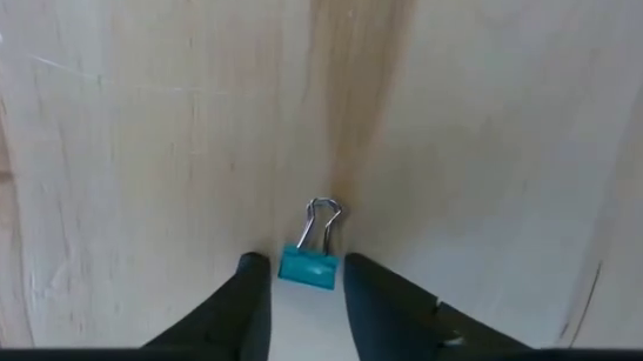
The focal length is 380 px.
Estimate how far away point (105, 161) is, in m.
0.100
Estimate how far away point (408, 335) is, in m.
0.068
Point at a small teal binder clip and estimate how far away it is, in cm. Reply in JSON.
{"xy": [307, 266], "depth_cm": 10.4}
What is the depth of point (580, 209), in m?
0.103
